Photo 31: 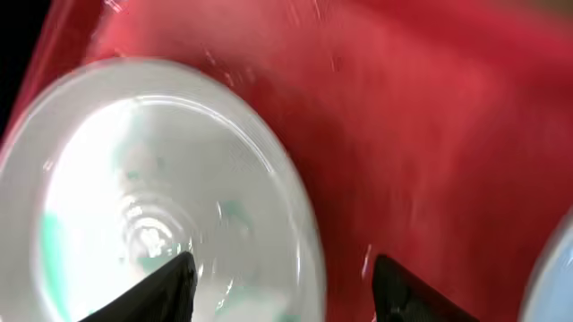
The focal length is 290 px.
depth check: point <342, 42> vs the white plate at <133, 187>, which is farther white plate at <133, 187>
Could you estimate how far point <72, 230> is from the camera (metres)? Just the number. 0.158
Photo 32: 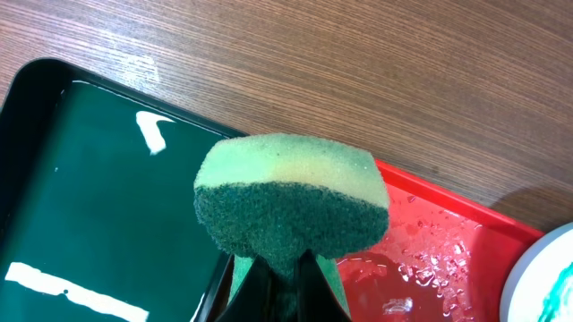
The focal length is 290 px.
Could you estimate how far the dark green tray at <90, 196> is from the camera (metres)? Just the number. 0.244
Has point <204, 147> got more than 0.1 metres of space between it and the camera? yep
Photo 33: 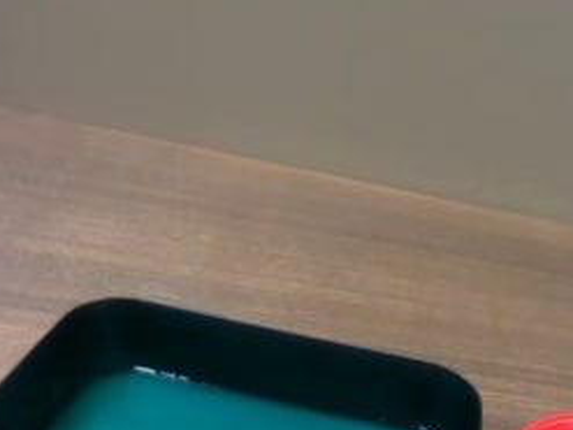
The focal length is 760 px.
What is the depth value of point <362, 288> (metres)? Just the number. 0.474
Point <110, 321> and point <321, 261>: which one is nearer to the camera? point <110, 321>
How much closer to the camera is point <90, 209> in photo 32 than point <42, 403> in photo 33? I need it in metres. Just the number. 0.089
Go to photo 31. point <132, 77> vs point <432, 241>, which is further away point <132, 77>
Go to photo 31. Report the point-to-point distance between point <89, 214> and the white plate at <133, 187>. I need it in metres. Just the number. 0.033
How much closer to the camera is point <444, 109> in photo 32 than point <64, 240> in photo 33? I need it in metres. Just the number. 0.209
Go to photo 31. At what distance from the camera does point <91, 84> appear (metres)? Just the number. 0.150
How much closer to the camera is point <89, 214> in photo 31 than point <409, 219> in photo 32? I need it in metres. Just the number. 0.120
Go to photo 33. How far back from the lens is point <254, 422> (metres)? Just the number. 0.350
